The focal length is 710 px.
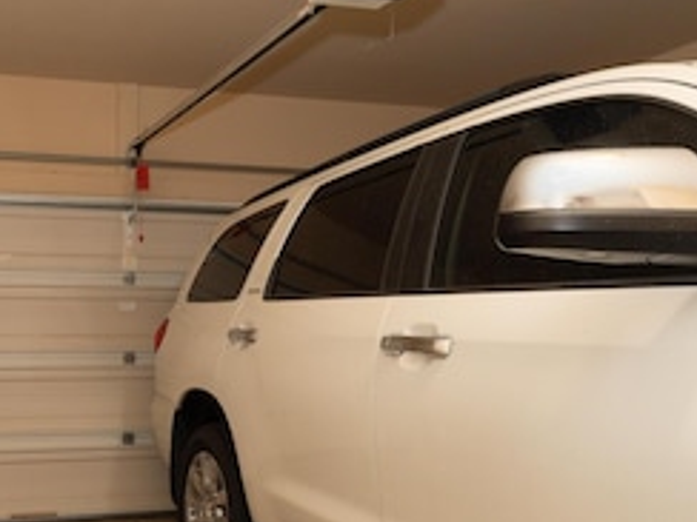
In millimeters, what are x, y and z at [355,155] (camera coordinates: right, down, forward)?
(-18, -367, 2709)

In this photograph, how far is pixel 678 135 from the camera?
170cm

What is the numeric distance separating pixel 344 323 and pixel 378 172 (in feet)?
1.84

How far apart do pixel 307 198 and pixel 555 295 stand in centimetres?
135

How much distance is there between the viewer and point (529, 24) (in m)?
4.52

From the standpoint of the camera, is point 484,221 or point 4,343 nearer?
point 484,221

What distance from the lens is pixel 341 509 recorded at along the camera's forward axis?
6.97ft

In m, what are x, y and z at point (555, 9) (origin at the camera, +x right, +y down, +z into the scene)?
(0.95, -1.28, 4.35)

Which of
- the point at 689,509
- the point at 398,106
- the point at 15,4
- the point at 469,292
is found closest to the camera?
the point at 689,509

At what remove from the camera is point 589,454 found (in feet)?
4.90

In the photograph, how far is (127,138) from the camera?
15.6 feet

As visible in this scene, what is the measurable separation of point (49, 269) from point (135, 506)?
67.4 inches

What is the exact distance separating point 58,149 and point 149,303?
121cm

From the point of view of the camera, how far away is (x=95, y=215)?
4555mm

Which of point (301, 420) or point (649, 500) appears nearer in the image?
point (649, 500)

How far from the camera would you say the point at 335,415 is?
2168 millimetres

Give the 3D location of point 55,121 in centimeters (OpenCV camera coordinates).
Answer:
(-195, -95, 450)

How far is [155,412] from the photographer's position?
3517mm

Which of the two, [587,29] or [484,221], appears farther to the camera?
[587,29]

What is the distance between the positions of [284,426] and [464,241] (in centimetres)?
87

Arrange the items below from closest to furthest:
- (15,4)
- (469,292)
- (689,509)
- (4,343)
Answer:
(689,509)
(469,292)
(15,4)
(4,343)

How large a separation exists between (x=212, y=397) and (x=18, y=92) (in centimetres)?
275

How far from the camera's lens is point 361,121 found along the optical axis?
18.9ft
